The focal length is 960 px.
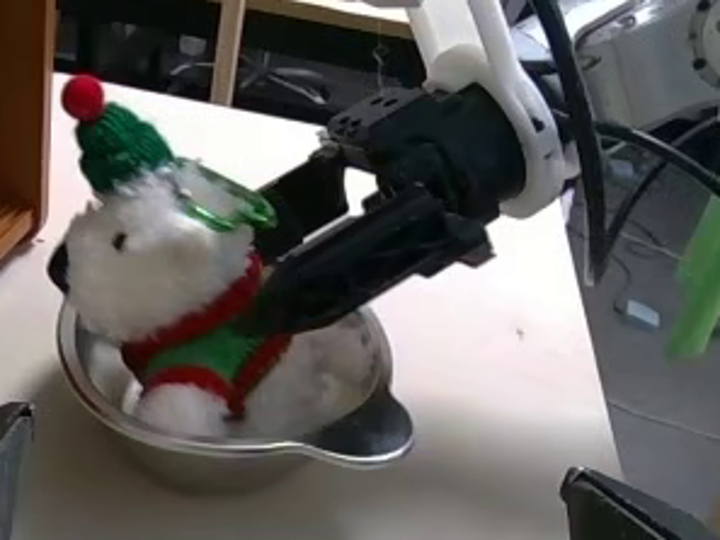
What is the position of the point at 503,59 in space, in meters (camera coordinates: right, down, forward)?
(0.044, -0.065, 0.317)

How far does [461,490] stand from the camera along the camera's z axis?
346 millimetres

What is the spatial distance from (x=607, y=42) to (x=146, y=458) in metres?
0.208

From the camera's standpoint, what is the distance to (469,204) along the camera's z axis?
0.320 m

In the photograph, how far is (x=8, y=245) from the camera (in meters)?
0.417

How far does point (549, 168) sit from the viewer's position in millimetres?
321

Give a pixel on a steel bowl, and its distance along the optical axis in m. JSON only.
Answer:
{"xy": [304, 417], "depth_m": 0.320}

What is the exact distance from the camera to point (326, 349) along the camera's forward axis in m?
0.344

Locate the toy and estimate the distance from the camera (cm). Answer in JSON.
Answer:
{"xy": [175, 284], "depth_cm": 30.3}

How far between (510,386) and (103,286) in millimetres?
193

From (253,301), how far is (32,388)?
100 millimetres

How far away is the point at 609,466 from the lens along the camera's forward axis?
37.9 centimetres

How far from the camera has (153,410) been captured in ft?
0.991

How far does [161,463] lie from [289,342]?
0.204 feet

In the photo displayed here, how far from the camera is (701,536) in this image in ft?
0.293

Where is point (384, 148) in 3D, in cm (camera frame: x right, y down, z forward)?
(0.7, -3.9, 32.9)
